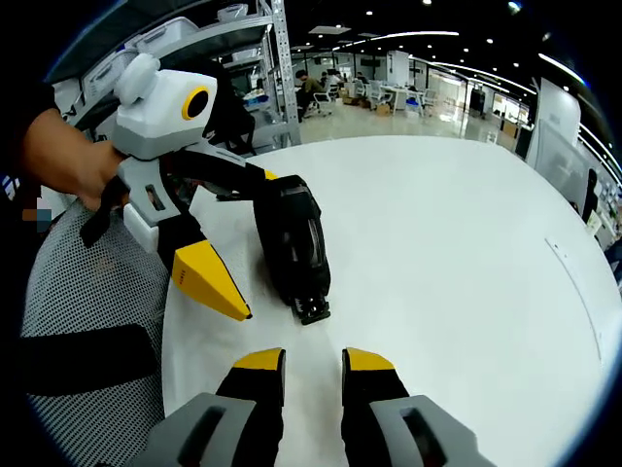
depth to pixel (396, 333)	15 cm
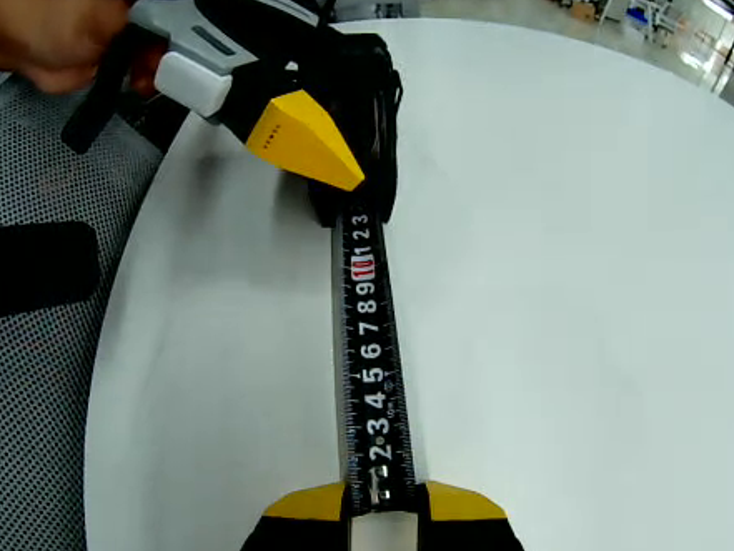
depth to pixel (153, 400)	14 cm
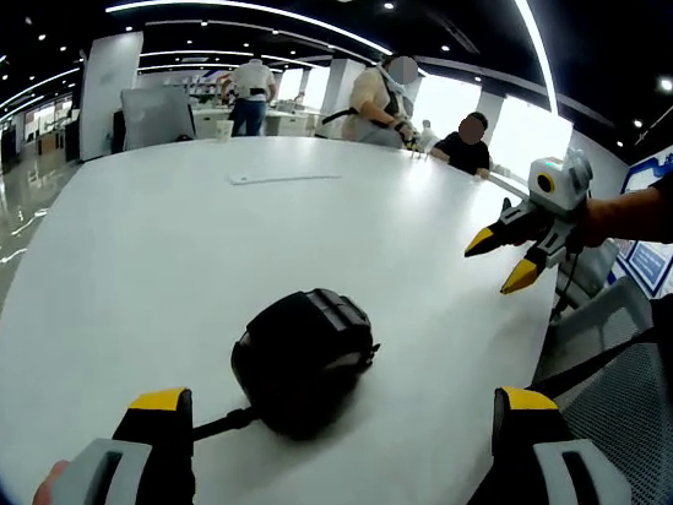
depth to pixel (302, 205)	48 cm
